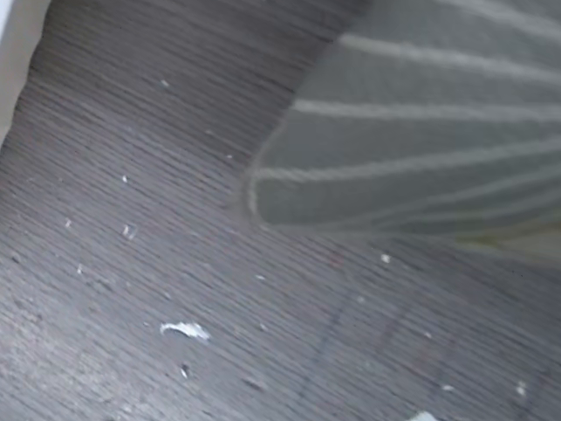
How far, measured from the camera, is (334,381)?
0.694 feet

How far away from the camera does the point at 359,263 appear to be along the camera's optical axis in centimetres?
20.8

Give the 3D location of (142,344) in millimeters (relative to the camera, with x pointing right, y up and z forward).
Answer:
(-47, -44, 208)

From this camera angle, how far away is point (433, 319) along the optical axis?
21.1 centimetres

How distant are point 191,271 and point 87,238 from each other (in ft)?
0.12

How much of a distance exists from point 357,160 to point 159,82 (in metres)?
0.10

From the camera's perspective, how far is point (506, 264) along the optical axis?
211 millimetres

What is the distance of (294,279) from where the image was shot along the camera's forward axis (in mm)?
207

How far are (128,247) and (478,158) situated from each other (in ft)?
0.41

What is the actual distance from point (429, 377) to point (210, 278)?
0.07 m

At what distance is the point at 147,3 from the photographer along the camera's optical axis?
196mm

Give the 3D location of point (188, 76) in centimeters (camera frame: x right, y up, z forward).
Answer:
(-3.0, 4.2, 20.0)

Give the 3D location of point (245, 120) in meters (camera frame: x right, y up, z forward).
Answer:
(-0.012, 0.027, 0.201)

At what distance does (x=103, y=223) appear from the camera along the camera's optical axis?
0.664ft

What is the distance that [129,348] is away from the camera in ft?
0.68

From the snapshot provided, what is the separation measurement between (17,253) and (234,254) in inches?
3.08

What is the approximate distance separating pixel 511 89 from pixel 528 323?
120mm

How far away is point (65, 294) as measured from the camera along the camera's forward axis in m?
0.20
